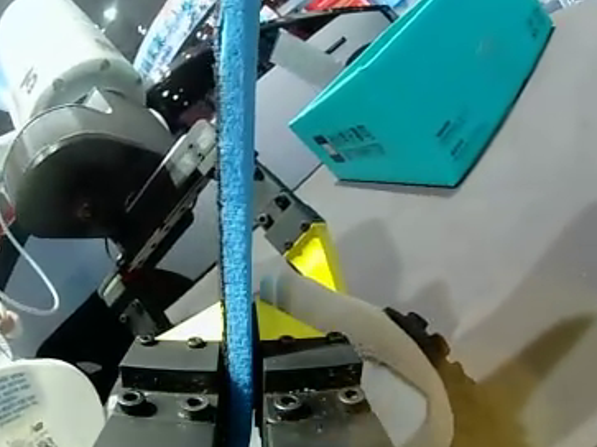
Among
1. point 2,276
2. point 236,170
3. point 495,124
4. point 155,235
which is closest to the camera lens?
point 236,170

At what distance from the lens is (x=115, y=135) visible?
14.2 centimetres

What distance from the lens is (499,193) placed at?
0.802 ft

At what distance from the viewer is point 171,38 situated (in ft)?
19.392

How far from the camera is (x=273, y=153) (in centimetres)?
254.7

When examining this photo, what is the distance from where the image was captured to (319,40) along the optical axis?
8.079ft

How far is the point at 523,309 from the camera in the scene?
155mm

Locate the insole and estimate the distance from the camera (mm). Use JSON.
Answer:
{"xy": [237, 96], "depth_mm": 68}

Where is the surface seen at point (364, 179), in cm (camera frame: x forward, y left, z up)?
(52.0, -10.0, 6.4)

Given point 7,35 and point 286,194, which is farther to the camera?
point 7,35

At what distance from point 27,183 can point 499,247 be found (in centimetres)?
26.7

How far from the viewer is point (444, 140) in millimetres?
295

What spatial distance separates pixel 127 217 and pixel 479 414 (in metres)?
0.208

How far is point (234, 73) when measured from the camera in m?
0.066

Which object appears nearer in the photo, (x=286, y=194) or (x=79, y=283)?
(x=286, y=194)

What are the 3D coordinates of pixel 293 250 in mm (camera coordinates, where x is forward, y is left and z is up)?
(153, 2, -12)

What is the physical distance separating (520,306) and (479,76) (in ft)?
0.786

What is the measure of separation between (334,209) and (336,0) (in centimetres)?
728.8
